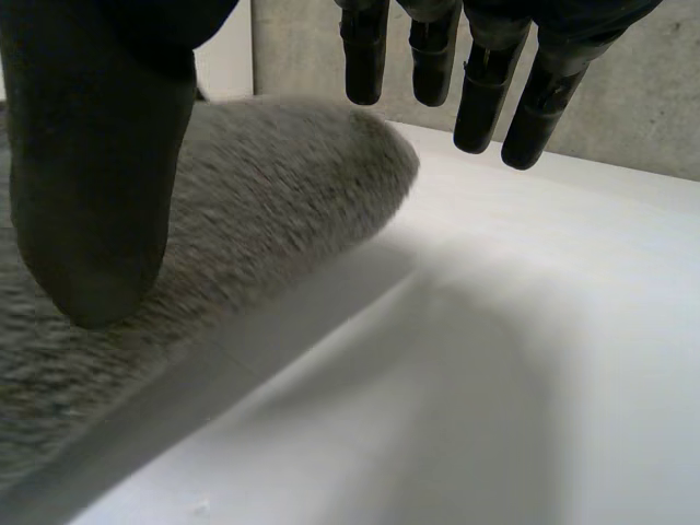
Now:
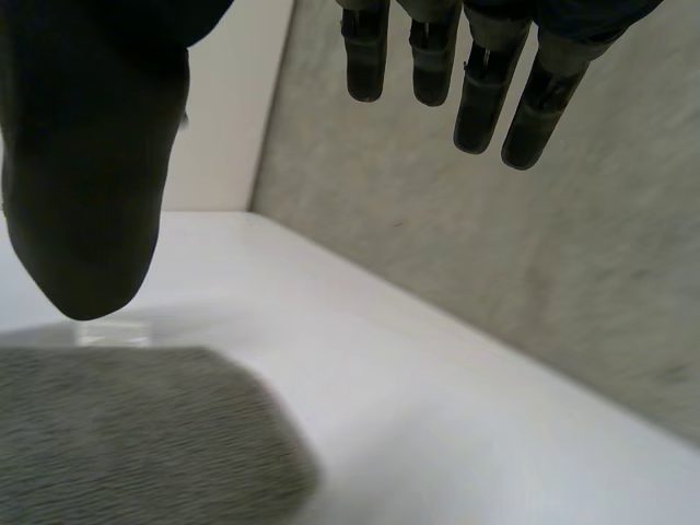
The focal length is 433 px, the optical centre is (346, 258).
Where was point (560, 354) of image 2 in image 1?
[628, 145]
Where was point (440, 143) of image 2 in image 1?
out of view
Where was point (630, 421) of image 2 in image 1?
out of view
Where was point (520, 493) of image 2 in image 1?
[615, 251]
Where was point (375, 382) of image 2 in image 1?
[426, 189]
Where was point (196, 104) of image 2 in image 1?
out of view
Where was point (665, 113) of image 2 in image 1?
out of view
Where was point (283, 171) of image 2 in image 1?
[281, 40]
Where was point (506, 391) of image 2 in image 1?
[574, 183]
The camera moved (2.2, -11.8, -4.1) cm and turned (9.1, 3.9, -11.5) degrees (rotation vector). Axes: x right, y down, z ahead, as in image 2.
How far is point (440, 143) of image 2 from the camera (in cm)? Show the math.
In image 1: out of view, so can't triangulate
Estimated depth ≈ 67.0 cm
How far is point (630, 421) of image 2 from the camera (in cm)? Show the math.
In image 1: out of view, so can't triangulate
Estimated depth ≈ 51.9 cm
